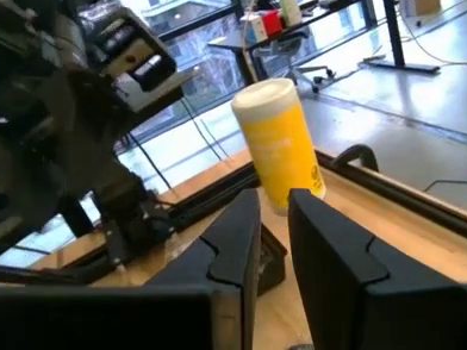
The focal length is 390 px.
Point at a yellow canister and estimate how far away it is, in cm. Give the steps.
Pixel: (267, 110)
Edges: (252, 156), (308, 134)
Apparent size = √((308 − 252)² + (156 − 134)²) = 60 px
True size ≈ 9.8 cm
Depth = focal length × true size ÷ apparent size = 390 × 9.8 ÷ 60 = 63.7 cm
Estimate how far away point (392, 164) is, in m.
2.15
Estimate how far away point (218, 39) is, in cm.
282.9
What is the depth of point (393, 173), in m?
2.08
